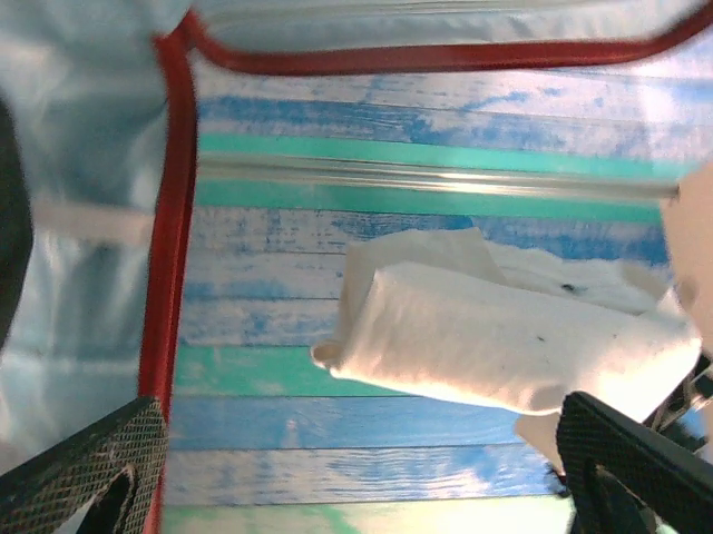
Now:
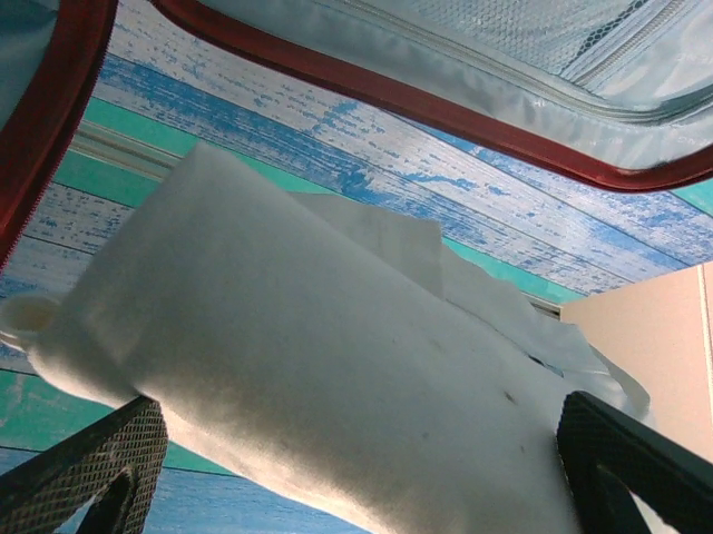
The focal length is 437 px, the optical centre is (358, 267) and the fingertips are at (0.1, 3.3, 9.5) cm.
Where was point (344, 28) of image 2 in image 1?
[343, 27]
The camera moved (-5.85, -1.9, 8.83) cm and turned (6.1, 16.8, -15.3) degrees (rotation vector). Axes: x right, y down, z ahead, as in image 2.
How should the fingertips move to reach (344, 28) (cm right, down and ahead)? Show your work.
Match in image 1: (343, 27)
Lens distortion: small
Corrected for the turn = (343, 27) rotated by (-6.1, -16.8, 15.3) degrees = (274, 65)
Parallax in x = 274 - 344 = -70 px
Pixels from centre = 274 - 358 = -84 px
Depth = (focal length * move right - pixels from centre * move ahead) / parallax = (437 * (-5.85) - (-84) * 8.83) / (-70) = (-2556.45 - (-741.72)) / (-70) = -1814.73 / (-70) = 25.9 cm
Right of the camera ~ -0.8 cm
Down from the camera ~ -14.3 cm
From the fingertips = (right, down, depth) - fingertips = (-0.8, -14.3, 25.9) - (0.1, 3.3, 9.5) = (-0.9, -17.6, 16.4) cm
Between the fingers? no
